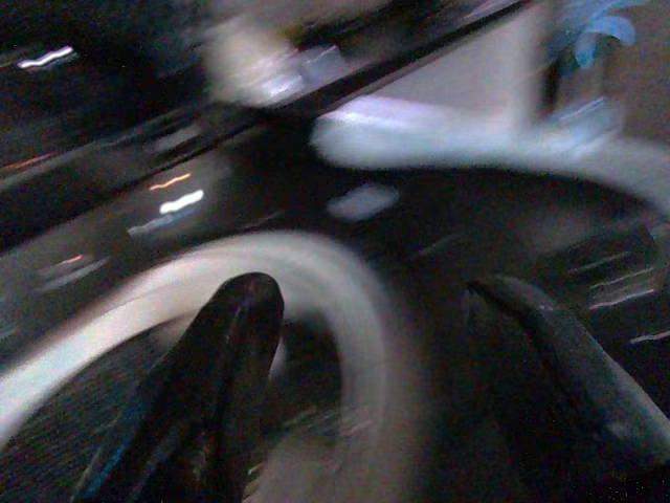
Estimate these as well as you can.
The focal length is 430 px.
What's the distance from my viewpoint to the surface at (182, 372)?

Maybe 6.5 centimeters.

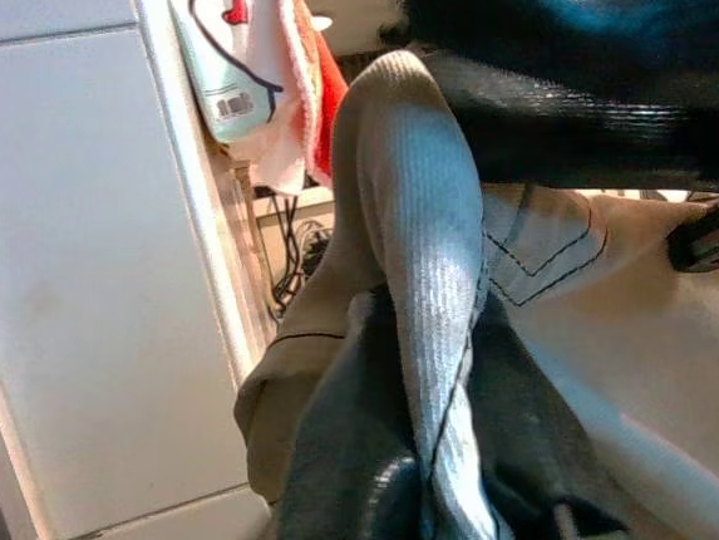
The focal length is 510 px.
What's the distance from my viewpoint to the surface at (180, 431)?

Maybe 30.3 centimeters.

